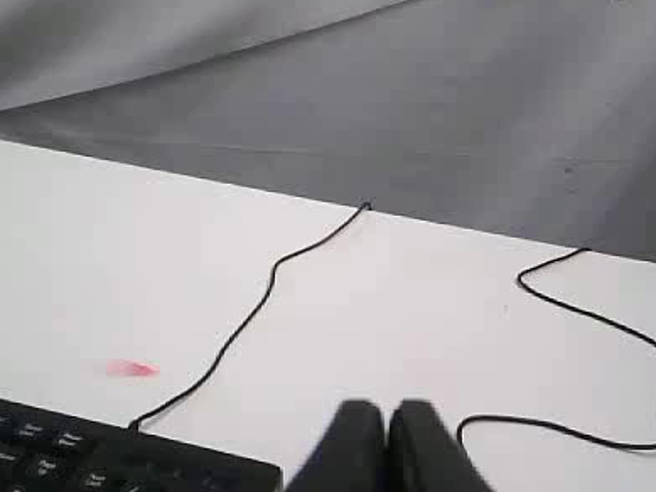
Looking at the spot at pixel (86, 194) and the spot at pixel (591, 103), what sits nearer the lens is the spot at pixel (86, 194).
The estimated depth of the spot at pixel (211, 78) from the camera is one hundred twenty centimetres.
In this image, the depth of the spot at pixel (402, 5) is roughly one hundred twelve centimetres.
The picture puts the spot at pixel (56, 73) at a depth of one hundred twenty-two centimetres.
